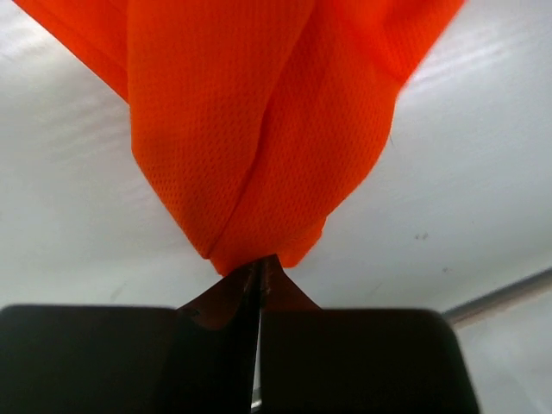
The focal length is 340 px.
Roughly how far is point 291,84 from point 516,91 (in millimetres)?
116

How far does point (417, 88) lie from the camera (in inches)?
5.44

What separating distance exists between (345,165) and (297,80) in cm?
2.9

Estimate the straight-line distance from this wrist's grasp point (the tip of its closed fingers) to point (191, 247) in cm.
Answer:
3.4

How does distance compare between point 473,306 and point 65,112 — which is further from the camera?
point 473,306

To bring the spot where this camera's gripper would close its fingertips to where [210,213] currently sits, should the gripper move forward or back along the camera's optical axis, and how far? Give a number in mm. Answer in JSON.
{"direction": "back", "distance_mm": 41}

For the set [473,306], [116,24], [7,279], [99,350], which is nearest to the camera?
[99,350]

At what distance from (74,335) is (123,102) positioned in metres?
0.103

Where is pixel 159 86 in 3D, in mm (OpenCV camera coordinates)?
(-33, -35, 95)

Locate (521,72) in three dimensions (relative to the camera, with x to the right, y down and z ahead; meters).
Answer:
(0.106, -0.059, 0.145)

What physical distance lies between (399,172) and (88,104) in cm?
13.2

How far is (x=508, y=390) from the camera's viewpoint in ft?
1.061

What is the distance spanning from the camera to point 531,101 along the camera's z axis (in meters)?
0.154

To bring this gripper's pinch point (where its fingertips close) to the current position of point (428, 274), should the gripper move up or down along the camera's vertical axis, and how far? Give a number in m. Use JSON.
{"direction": "down", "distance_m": 0.023}

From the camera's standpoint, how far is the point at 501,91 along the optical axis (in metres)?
0.148

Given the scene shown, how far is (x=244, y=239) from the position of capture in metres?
0.113

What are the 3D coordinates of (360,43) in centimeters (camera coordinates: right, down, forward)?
(2.6, -5.2, 10.4)

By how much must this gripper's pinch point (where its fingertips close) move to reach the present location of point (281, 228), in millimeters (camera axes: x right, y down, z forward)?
(8, -11, -38)

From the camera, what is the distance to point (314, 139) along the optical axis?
103 mm

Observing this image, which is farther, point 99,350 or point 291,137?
point 291,137

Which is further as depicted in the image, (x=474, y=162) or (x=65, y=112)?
(x=474, y=162)

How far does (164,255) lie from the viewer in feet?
0.512

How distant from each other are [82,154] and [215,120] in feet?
0.200

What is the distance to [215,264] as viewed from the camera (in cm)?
11.9

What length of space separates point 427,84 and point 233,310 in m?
0.121

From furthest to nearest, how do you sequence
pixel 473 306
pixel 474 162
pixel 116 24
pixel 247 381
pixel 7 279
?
pixel 473 306 > pixel 474 162 > pixel 7 279 > pixel 116 24 > pixel 247 381

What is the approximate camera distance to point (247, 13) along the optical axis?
0.085 meters
